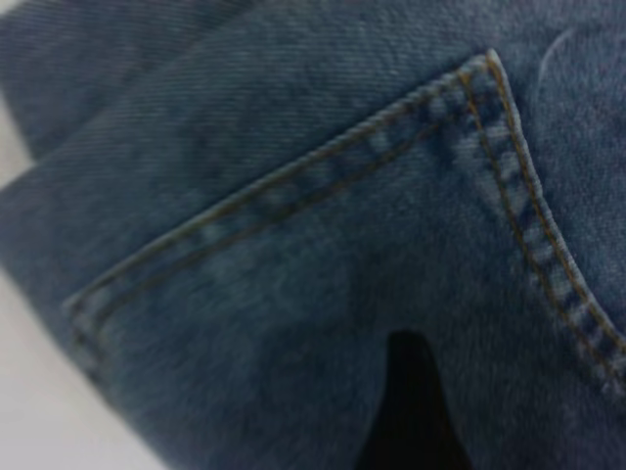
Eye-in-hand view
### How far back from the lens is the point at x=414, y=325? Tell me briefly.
15.1cm or so.

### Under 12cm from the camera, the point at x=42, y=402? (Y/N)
N

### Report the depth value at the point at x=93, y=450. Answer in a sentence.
It's 18.8cm away.

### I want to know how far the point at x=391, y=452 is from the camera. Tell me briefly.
Approximately 8.3cm.

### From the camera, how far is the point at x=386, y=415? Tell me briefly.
9.4cm from the camera.

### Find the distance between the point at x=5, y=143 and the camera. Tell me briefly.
17.9cm or so.

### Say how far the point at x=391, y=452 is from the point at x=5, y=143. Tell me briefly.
Close to 15.2cm.

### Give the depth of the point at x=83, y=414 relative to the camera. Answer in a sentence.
The point at x=83, y=414 sits about 18.7cm away.

